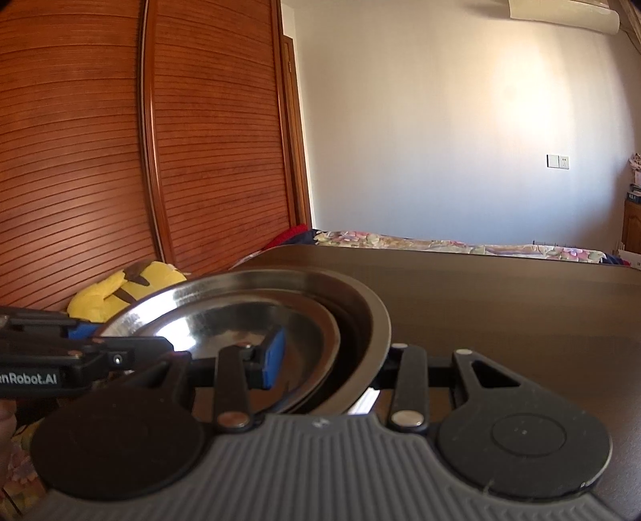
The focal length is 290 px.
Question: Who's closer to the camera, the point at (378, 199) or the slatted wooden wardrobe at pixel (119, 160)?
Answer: the slatted wooden wardrobe at pixel (119, 160)

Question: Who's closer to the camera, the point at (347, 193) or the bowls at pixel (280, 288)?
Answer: the bowls at pixel (280, 288)

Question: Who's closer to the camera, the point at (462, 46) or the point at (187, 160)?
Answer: the point at (187, 160)

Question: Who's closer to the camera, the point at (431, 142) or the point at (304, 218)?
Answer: the point at (304, 218)

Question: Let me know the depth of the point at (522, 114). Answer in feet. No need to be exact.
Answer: about 5 feet

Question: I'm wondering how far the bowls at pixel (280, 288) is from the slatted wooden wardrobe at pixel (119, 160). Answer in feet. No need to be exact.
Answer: about 3 feet

